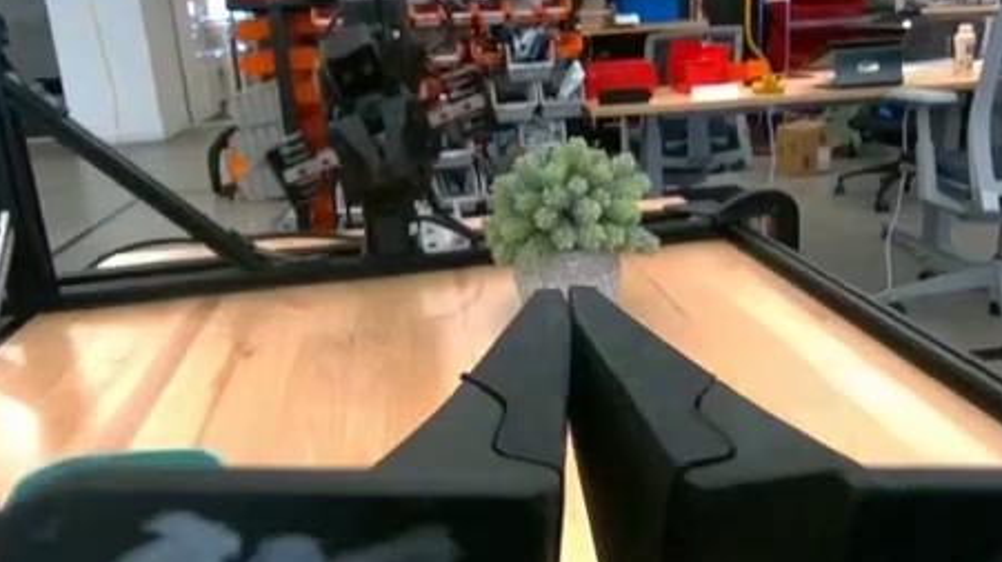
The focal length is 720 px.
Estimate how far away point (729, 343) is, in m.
0.54
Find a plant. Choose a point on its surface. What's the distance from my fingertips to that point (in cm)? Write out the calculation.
Where the fingertips would meet: pixel (561, 315), depth ≈ 10.9 cm
Plant: pixel (569, 192), depth ≈ 56.4 cm
Forward = object depth − fingertip depth = 56.4 − 10.9 = 45.5 cm
Right of the fingertips ≈ 5.0 cm
Down from the fingertips ≈ -1.9 cm
Total distance = √(forward² + right² + down²) = √(45.5² + 5.0² + (-1.9)²) = 45.8 cm
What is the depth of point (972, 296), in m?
2.39
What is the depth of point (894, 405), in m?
0.45
